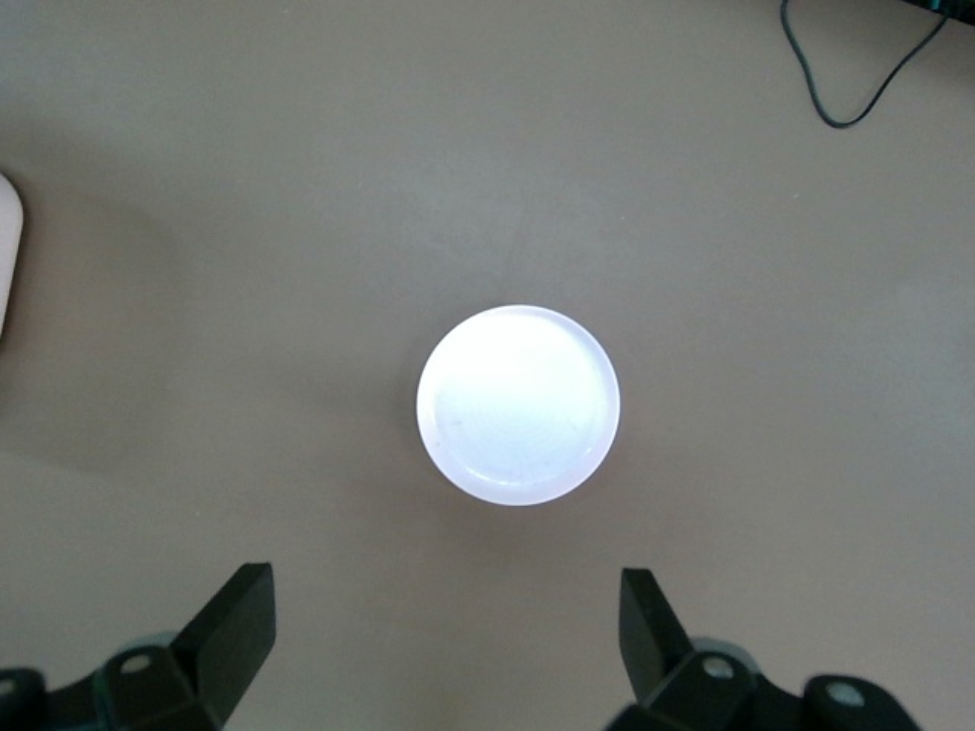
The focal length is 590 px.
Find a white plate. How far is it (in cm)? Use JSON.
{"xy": [520, 389], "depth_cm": 55.0}
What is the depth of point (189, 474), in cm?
56.2
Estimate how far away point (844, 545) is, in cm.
57.3
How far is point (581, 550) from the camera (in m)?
0.57
